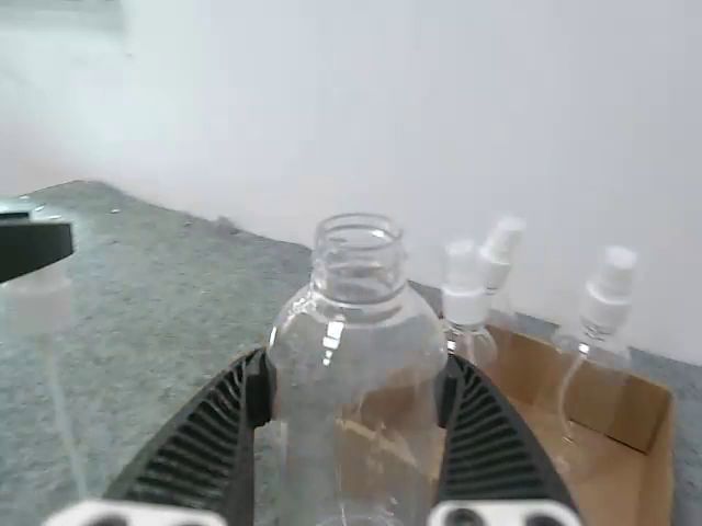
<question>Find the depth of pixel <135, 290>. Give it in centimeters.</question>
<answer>In camera coordinates, pixel <135, 290> has a depth of 46.9 centimeters.</answer>
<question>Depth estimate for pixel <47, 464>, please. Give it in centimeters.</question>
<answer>Measured from the camera, pixel <47, 464> is 28.6 centimeters away.</answer>
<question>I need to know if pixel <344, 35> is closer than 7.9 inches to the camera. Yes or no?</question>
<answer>no</answer>
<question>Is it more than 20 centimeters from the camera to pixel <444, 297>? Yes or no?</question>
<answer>yes</answer>
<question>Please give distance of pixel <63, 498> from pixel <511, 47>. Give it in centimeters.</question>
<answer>As the crow flies, pixel <63, 498> to pixel <511, 47> is 44.8 centimeters.</answer>
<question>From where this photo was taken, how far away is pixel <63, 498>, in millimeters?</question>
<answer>Seen from the camera, pixel <63, 498> lies at a depth of 266 millimeters.</answer>
